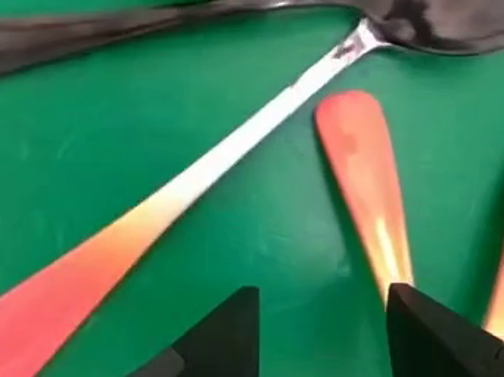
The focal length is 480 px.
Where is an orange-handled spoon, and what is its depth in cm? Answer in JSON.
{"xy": [367, 211], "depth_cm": 12.1}
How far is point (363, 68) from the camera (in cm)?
12.8
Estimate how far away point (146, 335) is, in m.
0.118
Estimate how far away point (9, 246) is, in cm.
11.5
